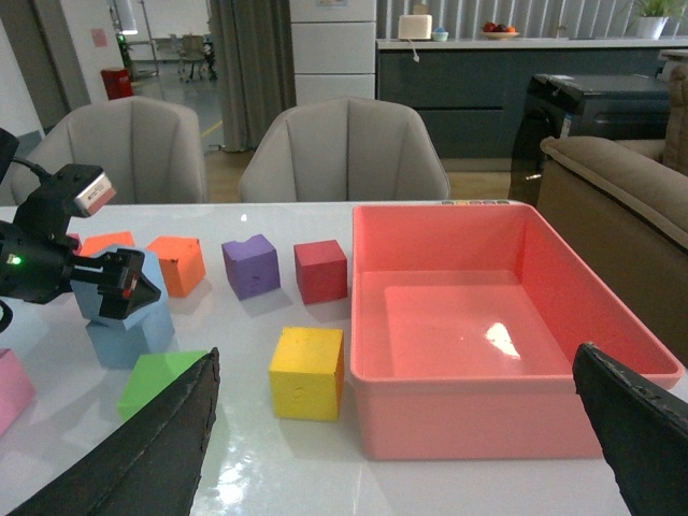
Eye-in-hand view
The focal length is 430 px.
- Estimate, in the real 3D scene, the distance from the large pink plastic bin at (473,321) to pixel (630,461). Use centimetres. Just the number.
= 46.4
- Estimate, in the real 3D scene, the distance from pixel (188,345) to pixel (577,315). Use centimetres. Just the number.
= 43.7
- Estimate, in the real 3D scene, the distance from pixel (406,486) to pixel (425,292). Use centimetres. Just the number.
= 28.4
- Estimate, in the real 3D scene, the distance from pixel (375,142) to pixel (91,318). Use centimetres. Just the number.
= 75.2
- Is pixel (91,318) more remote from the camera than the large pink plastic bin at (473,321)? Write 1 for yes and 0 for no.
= 0
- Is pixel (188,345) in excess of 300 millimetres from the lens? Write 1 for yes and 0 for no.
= 1
